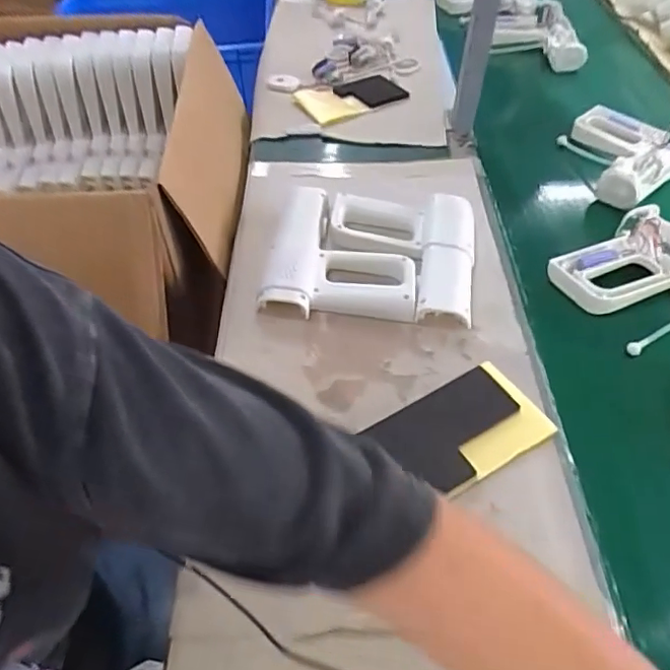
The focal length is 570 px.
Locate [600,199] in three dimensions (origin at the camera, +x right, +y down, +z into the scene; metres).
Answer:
(0.374, -0.191, 0.808)

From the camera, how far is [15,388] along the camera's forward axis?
8.60 inches

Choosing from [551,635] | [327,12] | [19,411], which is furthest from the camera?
[327,12]

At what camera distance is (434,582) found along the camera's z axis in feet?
0.989

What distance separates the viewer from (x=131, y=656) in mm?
560

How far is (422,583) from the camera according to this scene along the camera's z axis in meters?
0.303

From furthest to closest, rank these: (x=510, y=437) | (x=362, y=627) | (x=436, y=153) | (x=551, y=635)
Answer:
(x=436, y=153)
(x=510, y=437)
(x=362, y=627)
(x=551, y=635)

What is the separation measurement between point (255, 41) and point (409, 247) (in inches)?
30.61

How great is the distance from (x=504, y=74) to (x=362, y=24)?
0.308 metres

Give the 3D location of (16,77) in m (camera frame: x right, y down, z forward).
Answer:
(-0.468, -0.379, 0.843)

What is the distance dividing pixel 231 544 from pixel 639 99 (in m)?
1.160

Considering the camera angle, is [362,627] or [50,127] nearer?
[362,627]

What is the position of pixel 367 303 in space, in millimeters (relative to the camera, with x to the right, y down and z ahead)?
(37, -36, 648)

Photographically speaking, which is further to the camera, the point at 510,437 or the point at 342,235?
the point at 342,235

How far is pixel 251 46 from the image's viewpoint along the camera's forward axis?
1194mm

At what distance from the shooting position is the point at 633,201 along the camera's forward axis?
0.768m

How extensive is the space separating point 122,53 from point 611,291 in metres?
0.735

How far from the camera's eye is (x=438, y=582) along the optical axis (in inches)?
11.85

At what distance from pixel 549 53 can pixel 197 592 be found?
1.112 metres

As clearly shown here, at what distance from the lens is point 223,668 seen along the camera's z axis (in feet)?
1.385

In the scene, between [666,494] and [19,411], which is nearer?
[19,411]

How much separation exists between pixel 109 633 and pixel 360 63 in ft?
3.252

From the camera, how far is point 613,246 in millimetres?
710
